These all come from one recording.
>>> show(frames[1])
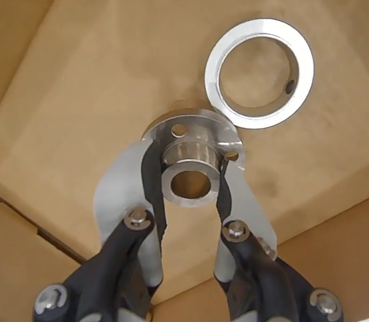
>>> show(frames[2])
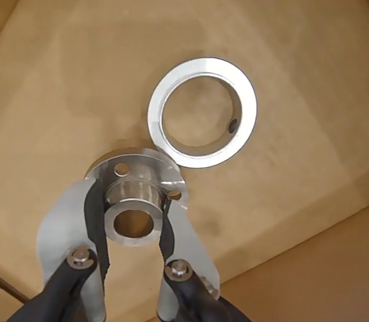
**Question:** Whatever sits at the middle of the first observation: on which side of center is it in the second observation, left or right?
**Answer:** left

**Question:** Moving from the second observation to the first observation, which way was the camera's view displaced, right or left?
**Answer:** left

